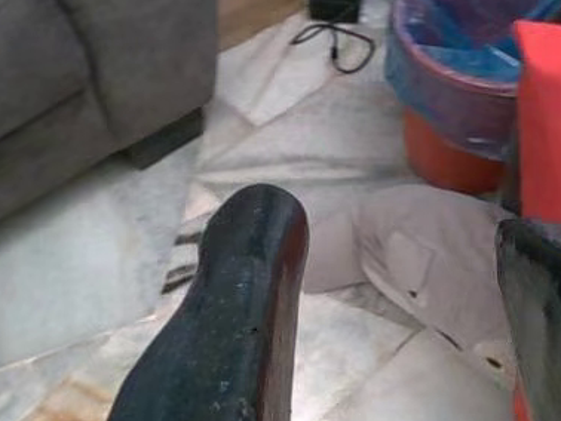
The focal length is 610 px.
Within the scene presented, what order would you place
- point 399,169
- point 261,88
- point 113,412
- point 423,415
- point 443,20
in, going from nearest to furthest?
point 113,412 → point 423,415 → point 443,20 → point 399,169 → point 261,88

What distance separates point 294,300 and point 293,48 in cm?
109.9

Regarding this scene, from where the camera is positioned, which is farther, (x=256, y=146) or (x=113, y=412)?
(x=256, y=146)

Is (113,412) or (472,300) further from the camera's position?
(472,300)

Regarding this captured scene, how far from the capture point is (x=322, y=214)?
918 millimetres

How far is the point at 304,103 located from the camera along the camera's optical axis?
3.465 feet

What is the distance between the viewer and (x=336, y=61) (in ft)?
3.646

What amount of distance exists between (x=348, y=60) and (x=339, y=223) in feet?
1.322

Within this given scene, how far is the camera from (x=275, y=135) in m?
1.017

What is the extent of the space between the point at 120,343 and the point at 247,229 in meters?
0.791

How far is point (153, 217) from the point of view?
93.9 cm

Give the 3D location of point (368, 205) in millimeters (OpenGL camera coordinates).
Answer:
(110, 7, -739)

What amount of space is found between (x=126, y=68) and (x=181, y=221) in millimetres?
240

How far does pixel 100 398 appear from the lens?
79.3 cm

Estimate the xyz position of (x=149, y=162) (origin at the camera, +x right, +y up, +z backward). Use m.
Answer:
(-0.204, 0.077, -0.987)

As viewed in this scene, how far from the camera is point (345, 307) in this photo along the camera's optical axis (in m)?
0.828

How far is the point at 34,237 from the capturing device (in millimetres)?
936

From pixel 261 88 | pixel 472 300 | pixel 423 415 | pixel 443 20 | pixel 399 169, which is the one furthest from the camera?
pixel 261 88

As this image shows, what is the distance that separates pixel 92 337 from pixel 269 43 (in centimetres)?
62.1

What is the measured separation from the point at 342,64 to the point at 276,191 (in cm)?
105.2

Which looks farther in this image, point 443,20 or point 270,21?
point 270,21

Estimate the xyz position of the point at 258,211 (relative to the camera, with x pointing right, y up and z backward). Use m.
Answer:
(-0.003, 0.000, -0.091)

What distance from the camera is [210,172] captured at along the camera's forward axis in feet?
3.215
